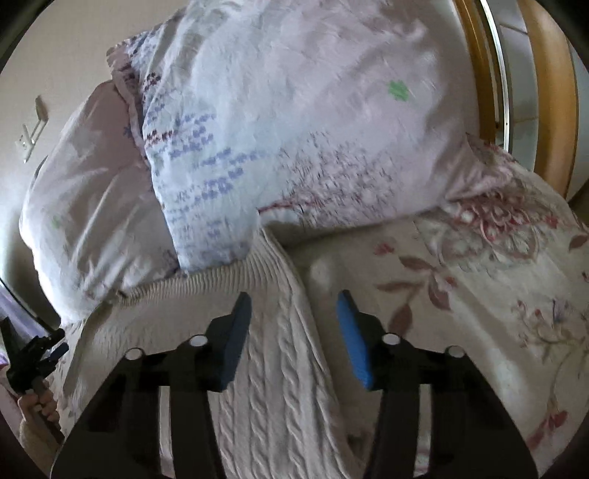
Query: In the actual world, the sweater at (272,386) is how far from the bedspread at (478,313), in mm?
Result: About 169mm
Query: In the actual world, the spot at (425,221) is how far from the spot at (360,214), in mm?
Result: About 76mm
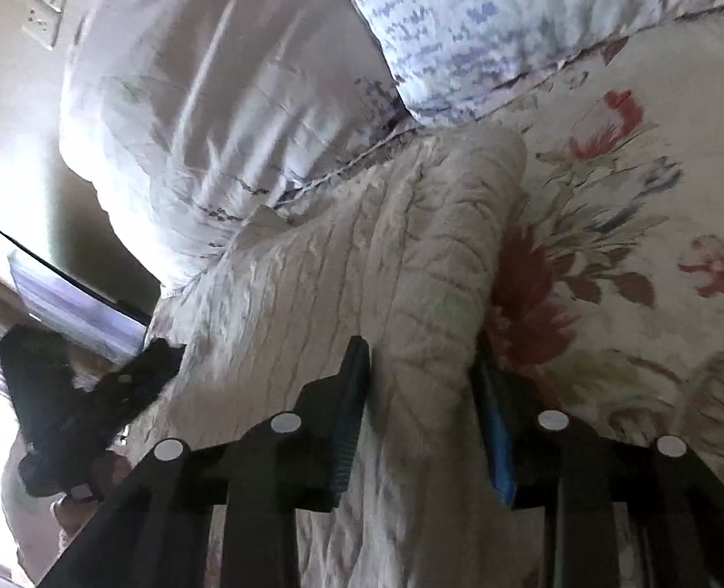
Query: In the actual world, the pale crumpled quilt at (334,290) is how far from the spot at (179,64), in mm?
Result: About 244mm
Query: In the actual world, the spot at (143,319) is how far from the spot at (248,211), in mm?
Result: About 755mm
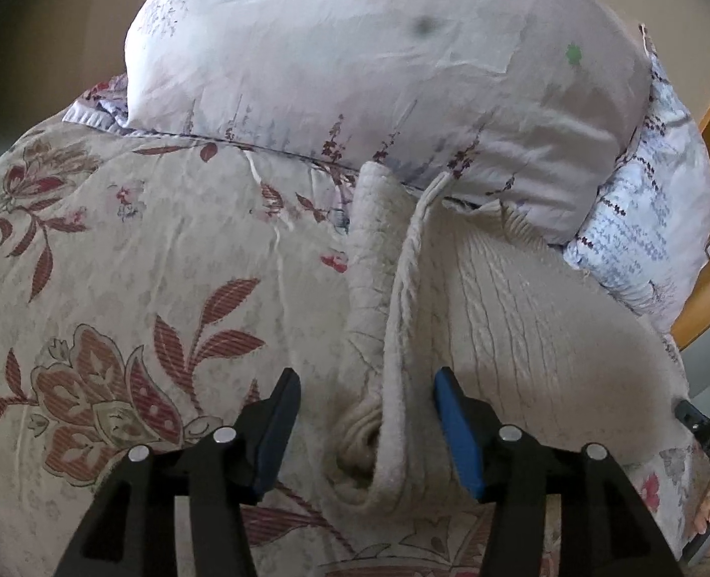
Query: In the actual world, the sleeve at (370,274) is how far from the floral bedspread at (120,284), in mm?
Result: About 127mm
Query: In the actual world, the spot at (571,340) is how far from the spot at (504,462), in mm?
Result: About 189mm
